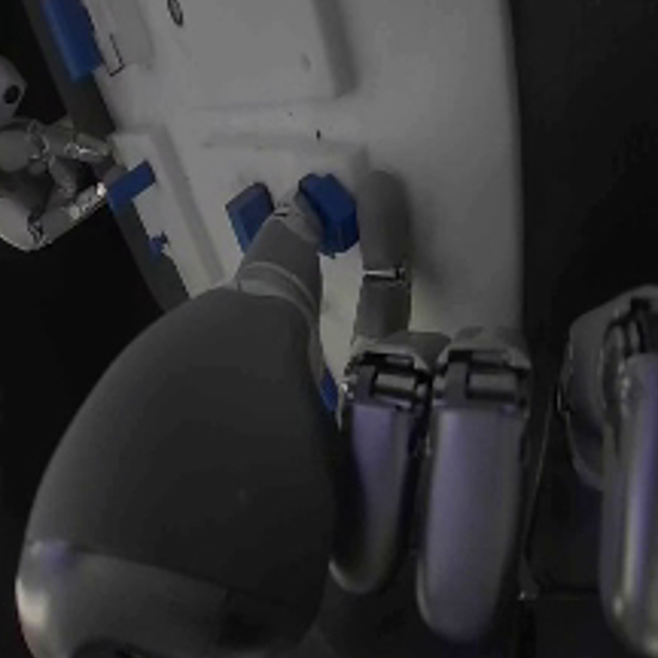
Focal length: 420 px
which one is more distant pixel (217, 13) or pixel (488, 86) pixel (217, 13)
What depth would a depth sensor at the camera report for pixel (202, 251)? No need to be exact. around 29 centimeters
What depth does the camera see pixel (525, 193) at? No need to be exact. around 10 centimeters
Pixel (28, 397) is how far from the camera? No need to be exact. around 90 centimeters
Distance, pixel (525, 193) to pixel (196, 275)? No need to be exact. around 28 centimeters
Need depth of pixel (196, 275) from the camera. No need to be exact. around 33 centimeters
